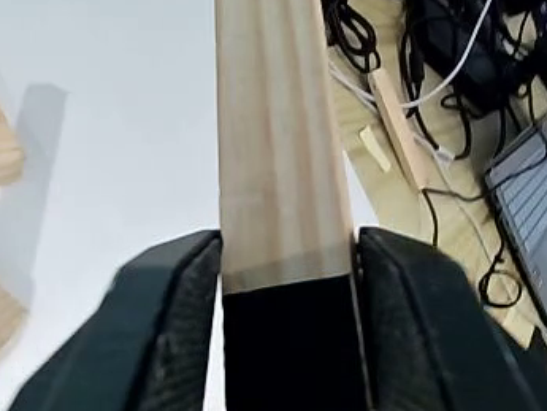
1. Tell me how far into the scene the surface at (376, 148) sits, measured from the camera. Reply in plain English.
I'd estimate 49.5cm.
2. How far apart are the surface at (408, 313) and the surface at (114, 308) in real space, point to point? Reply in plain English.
roughly 4.2cm
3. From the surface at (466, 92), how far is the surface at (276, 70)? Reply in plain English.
Close to 63.1cm.
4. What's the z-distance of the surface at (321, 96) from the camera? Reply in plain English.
The camera is 11.9cm from the surface at (321, 96).
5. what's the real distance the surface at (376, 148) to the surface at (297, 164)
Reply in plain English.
Somewhere around 39.9cm.
